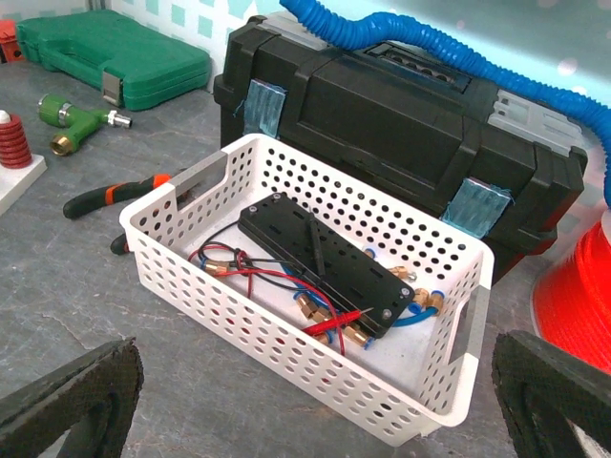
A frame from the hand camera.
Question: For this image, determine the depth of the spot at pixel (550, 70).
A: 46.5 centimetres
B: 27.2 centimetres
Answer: A: 46.5 centimetres

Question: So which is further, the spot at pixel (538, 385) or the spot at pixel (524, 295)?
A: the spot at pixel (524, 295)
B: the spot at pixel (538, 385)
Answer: A: the spot at pixel (524, 295)

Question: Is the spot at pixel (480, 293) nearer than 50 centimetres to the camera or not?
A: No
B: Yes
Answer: B: Yes

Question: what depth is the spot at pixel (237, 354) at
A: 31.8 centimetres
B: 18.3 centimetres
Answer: A: 31.8 centimetres

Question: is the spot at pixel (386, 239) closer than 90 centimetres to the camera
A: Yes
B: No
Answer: A: Yes

